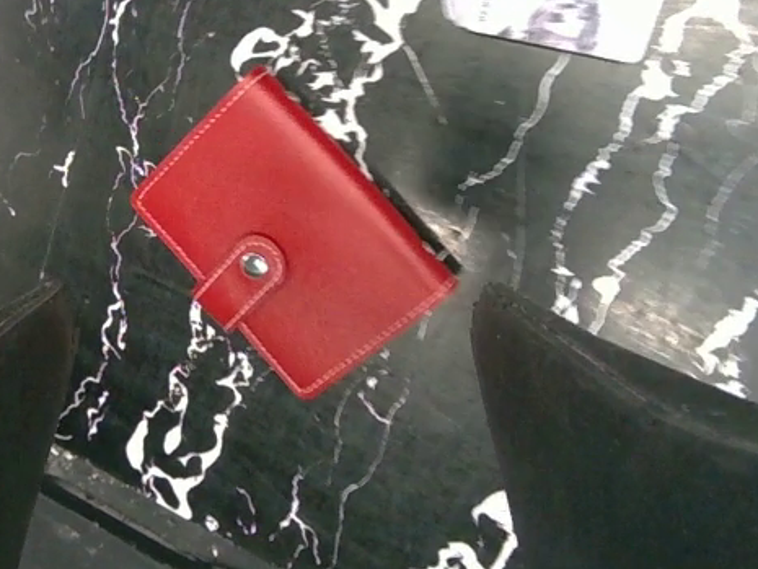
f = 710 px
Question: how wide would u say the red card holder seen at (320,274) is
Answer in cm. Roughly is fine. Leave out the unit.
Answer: 10

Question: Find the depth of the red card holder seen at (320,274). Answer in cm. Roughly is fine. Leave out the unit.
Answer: 26

